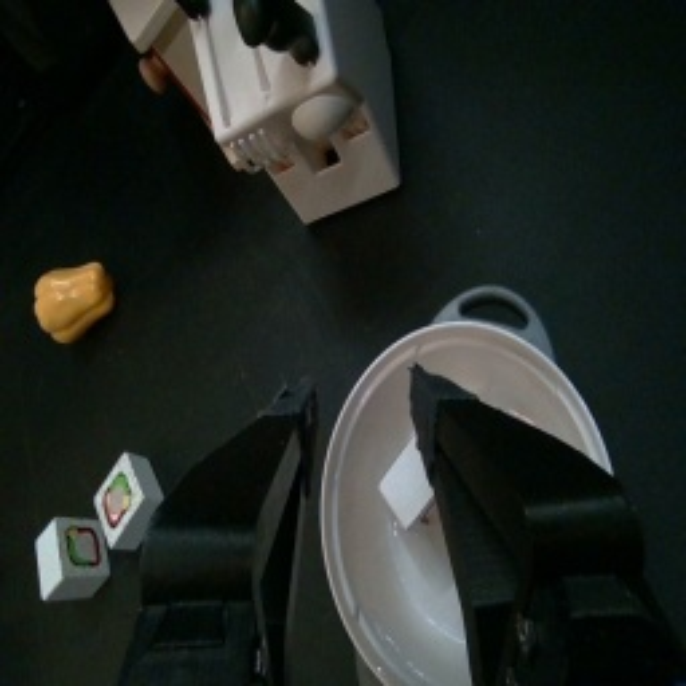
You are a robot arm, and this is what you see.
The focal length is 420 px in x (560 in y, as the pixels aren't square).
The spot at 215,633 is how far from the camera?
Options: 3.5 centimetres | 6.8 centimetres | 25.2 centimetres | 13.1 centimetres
6.8 centimetres
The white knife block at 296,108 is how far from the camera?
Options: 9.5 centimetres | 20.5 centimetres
20.5 centimetres
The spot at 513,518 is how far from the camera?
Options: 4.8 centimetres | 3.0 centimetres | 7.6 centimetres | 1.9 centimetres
7.6 centimetres
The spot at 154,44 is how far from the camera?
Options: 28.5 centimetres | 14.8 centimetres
28.5 centimetres
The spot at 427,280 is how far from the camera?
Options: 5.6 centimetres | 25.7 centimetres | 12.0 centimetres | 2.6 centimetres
25.7 centimetres
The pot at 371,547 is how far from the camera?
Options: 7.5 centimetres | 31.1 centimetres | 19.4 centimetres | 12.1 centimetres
19.4 centimetres
